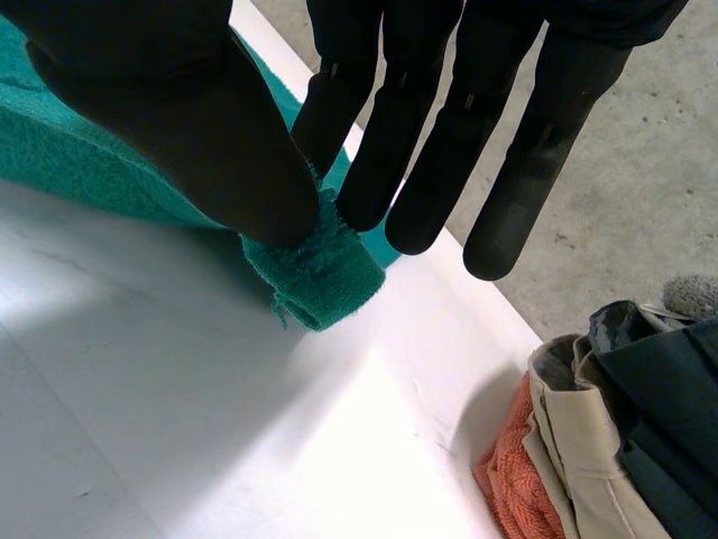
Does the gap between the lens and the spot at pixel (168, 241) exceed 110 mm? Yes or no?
yes
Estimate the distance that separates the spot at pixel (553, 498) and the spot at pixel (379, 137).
approx 195 mm
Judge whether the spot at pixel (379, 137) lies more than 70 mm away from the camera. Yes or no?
yes
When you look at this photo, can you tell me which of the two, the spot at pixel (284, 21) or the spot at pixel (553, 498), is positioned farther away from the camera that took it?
The spot at pixel (284, 21) is deeper.
